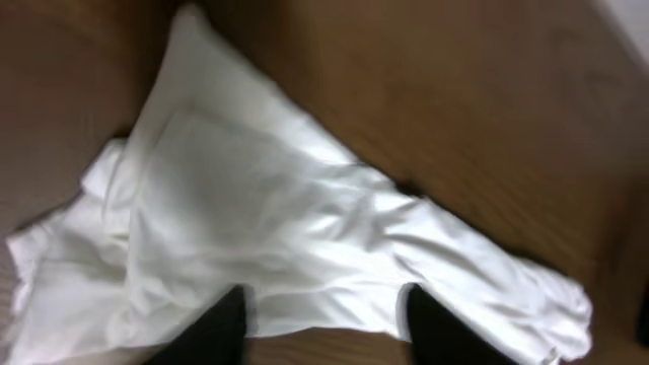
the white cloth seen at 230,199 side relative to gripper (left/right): left
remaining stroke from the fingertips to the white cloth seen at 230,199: 0.119 m
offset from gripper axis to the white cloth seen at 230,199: 0.063 m to the left, 0.033 m down
